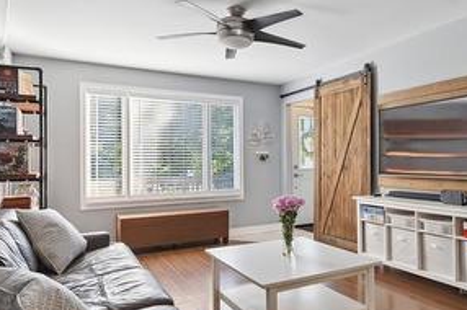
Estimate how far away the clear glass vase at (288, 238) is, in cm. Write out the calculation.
Endpoints: (288, 216), (289, 255)
Actual span ≈ 28.5 cm
Span in the image = √((289 - 288)² + (255 - 216)²) = 39 px
Focal length ≈ 360 px
Distance = focal length · actual span / span in the image = 360 · 28.5 / 39 = 263.1 cm
